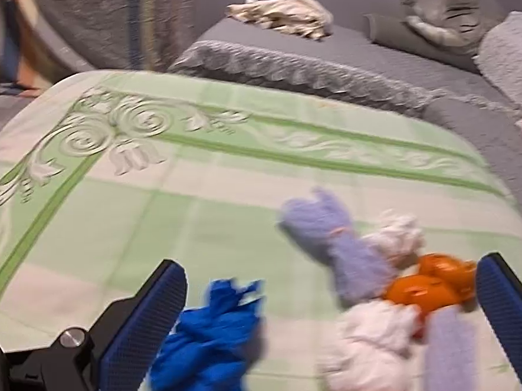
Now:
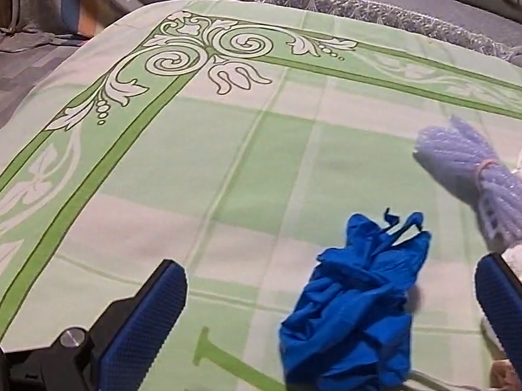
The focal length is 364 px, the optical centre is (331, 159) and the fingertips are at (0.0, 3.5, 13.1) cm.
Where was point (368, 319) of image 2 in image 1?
[202, 364]
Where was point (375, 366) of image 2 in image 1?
out of view
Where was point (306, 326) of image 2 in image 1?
[157, 367]
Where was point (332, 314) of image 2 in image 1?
[176, 359]
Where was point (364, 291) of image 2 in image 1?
[201, 343]
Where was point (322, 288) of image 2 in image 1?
[175, 339]
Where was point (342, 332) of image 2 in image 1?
[181, 373]
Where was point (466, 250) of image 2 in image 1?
[315, 309]
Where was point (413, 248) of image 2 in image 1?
[249, 310]
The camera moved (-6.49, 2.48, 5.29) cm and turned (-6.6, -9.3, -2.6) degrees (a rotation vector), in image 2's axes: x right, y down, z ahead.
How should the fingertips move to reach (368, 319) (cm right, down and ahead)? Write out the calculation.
In image 1: (202, 364)
Lens distortion: too large to triangulate
Depth ≈ 14.7 cm
Right of the camera ≈ 1.6 cm
Down from the camera ≈ 7.0 cm
From the fingertips = (right, down, depth) − fingertips = (1.6, 7.0, 14.7) − (0.0, 3.5, 13.1) = (1.6, 3.5, 1.6) cm
If I closed now, would that point be between the fingertips? no
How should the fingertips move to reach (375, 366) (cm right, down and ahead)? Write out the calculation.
In image 1: out of view, so can't triangulate
Depth ≈ 13.7 cm
Right of the camera ≈ 1.9 cm
Down from the camera ≈ 8.9 cm
From the fingertips = (right, down, depth) − fingertips = (1.9, 8.9, 13.7) − (0.0, 3.5, 13.1) = (1.9, 5.4, 0.6) cm
If I closed now, would that point be between the fingertips? no
